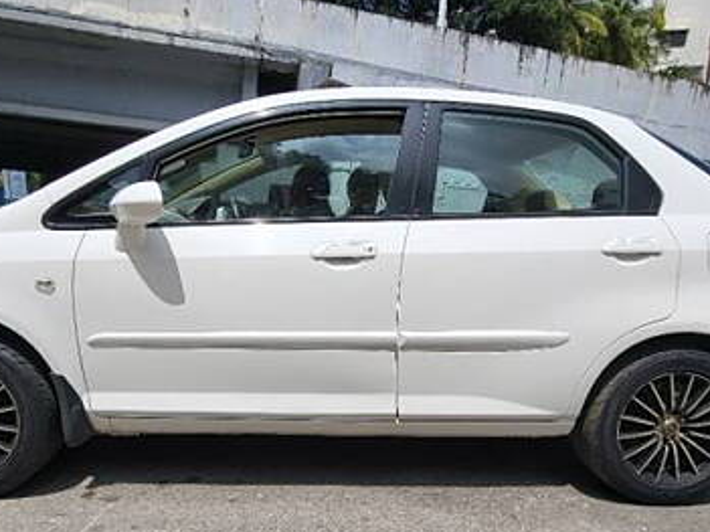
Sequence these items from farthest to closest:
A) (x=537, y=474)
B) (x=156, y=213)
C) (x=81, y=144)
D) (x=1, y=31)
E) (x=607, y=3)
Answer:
(x=607, y=3)
(x=81, y=144)
(x=1, y=31)
(x=537, y=474)
(x=156, y=213)

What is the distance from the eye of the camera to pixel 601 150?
2739 mm

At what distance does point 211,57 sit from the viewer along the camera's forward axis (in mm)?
11895

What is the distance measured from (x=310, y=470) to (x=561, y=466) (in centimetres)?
126

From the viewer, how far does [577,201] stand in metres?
2.67

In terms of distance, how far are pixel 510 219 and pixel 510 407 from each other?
795mm

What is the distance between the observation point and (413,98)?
270cm

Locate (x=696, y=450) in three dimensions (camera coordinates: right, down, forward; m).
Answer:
(1.50, 0.82, 2.70)

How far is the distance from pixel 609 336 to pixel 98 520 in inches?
87.7

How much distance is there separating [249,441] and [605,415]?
68.1 inches

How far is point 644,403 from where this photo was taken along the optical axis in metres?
2.67

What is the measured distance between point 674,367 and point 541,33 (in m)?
25.6

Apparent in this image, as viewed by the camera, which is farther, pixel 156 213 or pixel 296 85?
pixel 296 85

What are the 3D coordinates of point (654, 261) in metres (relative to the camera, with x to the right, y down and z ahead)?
(1.22, -0.01, 2.56)

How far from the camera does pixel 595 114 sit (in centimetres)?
285

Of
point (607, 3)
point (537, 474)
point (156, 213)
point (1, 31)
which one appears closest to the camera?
point (156, 213)

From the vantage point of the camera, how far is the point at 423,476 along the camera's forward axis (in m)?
2.84

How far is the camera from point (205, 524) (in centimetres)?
234

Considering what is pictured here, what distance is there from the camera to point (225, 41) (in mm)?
11603

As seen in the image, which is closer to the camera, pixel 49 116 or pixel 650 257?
pixel 650 257

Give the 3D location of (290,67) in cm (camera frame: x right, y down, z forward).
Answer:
(-128, -381, 1193)

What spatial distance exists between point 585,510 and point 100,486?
214cm

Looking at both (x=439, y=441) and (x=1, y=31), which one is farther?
(x=1, y=31)
